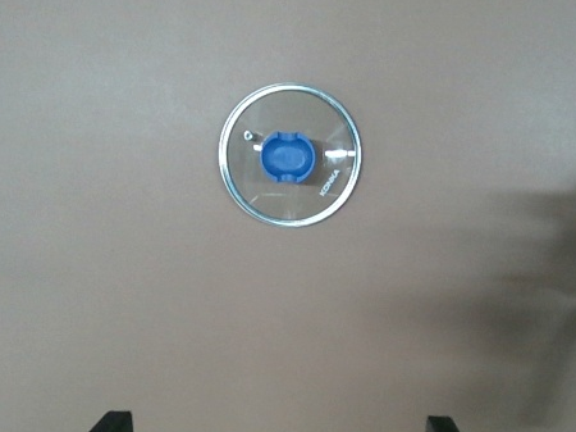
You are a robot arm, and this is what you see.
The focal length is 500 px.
For the lid, the width is 6.8 inches.
Along the camera's viewing axis, the lid is 21.8 inches out.
